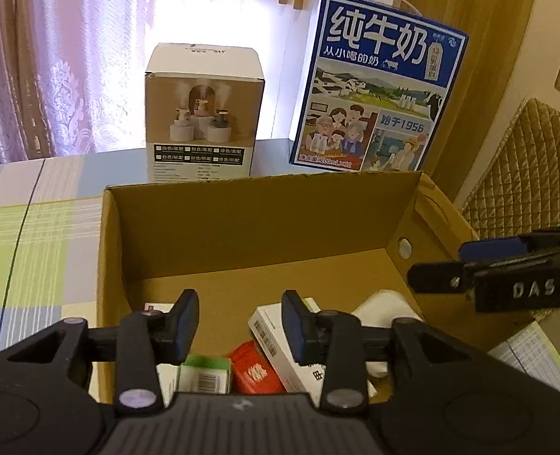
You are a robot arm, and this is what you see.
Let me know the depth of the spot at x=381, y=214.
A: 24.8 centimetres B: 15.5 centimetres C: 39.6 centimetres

C

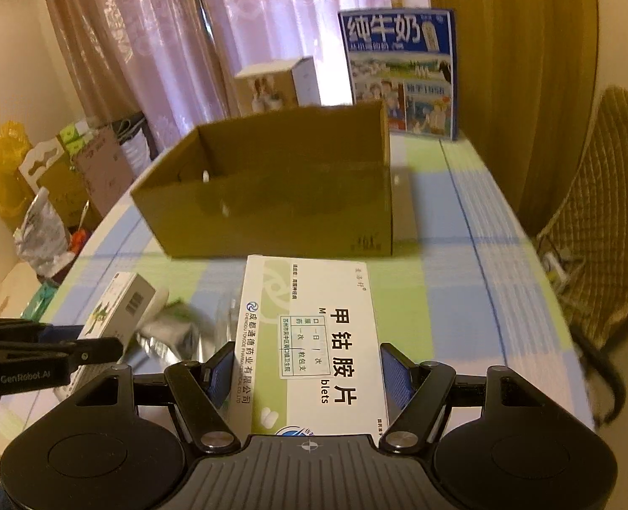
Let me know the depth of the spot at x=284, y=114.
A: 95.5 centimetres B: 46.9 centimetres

B

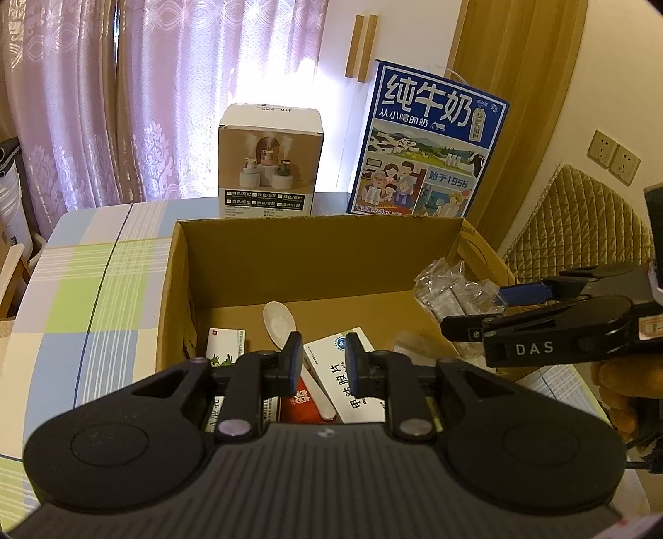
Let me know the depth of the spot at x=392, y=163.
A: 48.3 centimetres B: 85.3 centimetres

A

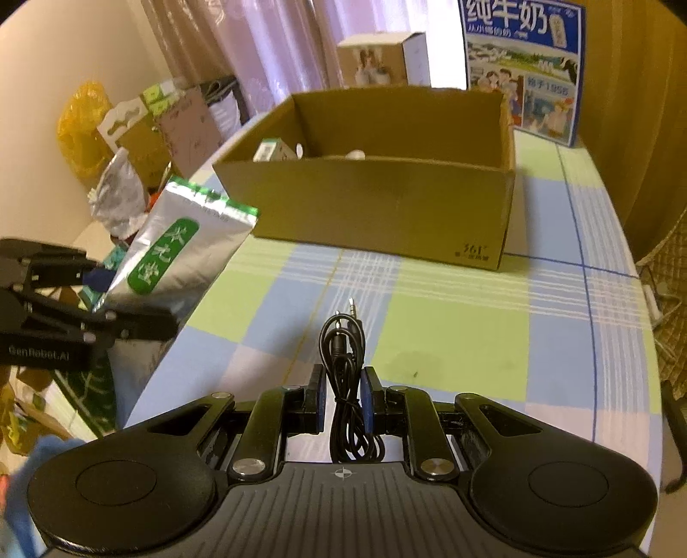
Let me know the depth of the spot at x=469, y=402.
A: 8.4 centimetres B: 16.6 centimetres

A

